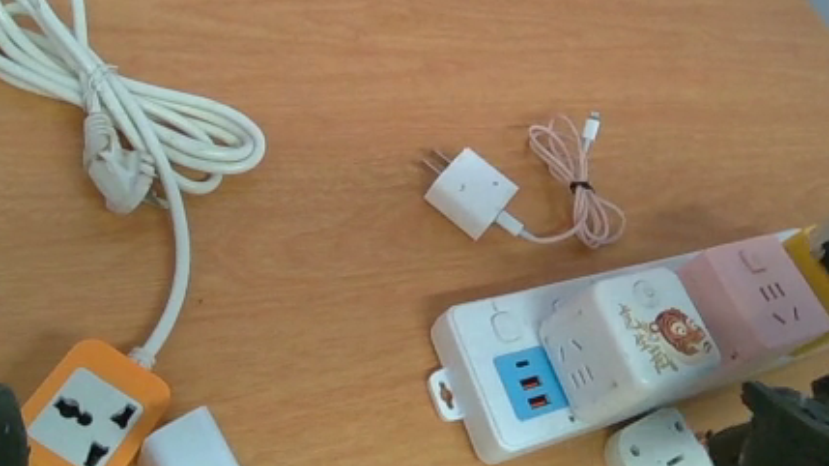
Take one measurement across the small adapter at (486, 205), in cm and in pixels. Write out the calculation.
Real size ≈ 7.1 cm
Opposite edges: (432, 162), (518, 231)
Size in the image = √((518 − 432)² + (231 − 162)²) = 110 px
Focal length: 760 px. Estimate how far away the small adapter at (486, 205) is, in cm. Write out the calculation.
Depth = focal length × real size ÷ size in the image = 760 × 7.1 ÷ 110 = 49.1 cm
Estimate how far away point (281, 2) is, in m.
0.53
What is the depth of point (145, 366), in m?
0.35
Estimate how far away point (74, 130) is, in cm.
42.1
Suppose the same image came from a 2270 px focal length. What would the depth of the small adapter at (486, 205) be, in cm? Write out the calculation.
Depth = focal length × real size ÷ size in the image = 2270 × 7.1 ÷ 110 = 146.5 cm
